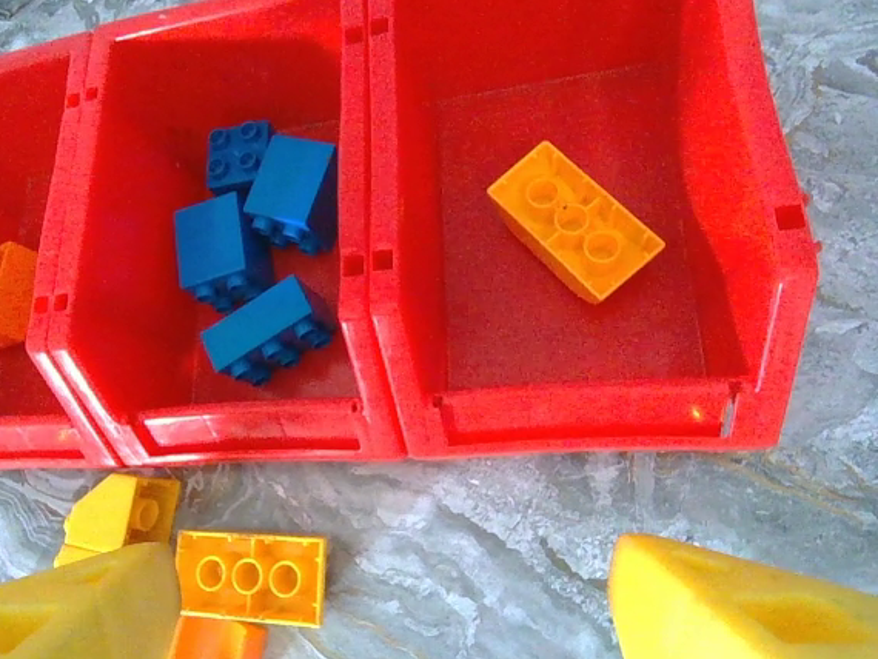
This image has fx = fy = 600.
Q: What's the distance to the red tray at (636, 71) from the camera position in mm?
A: 260
Q: side-to-side offset of the orange lego at (564, 217) from fingertips
Report lengths in mm.
A: right by 68
Q: how far ahead of the gripper tips is the orange lego at (564, 217) along its axis
Report lengths in mm.
A: 162
Q: how do i move the hand so it points straight at the red tray at (636, 71), left/right and up/down
Report lengths in mm.
A: right by 109, then up by 68
Q: quick one: wrist camera frame, up or down for the fingers to point at the orange lego at (564, 217)
A: up
